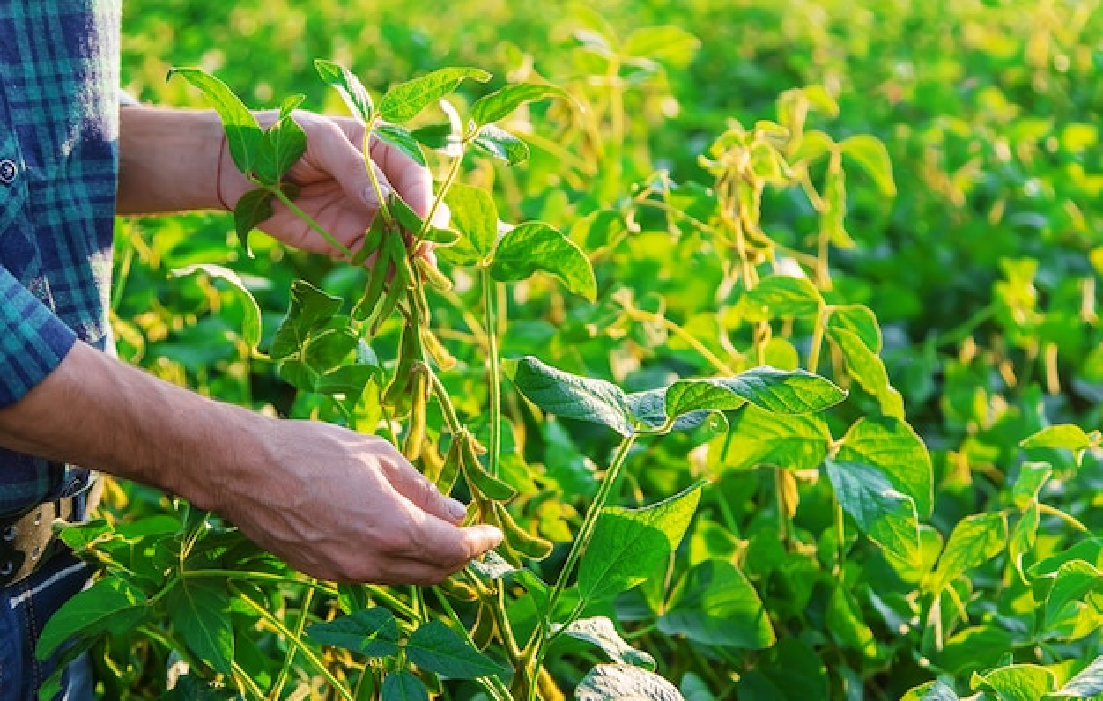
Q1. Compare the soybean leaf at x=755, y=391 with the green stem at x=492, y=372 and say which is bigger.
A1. green stem

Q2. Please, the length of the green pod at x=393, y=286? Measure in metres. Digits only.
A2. 0.05

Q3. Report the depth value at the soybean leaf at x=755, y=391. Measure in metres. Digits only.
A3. 1.17

